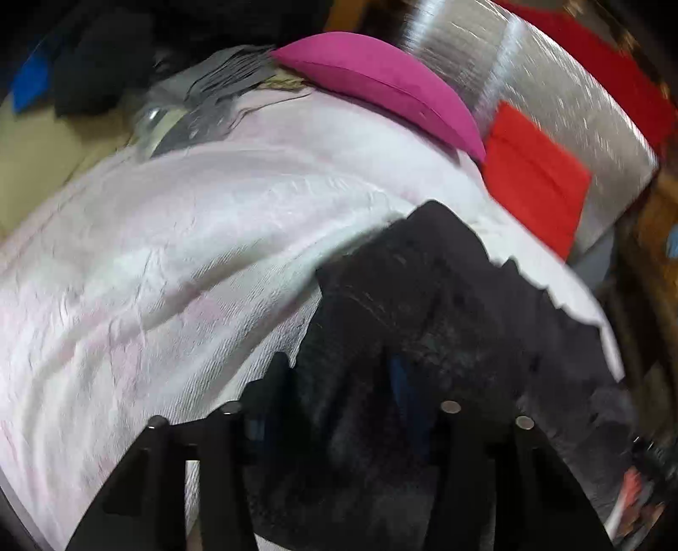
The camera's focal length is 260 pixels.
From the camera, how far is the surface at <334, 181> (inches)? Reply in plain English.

The surface at <334, 181> has a depth from the camera of 12.4 inches.

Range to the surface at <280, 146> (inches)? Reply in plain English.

The depth at the surface at <280, 146> is 14.6 inches.

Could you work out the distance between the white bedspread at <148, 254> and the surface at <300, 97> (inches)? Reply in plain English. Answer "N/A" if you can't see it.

A straight line from the white bedspread at <148, 254> to the surface at <300, 97> would be 14.4 inches long.

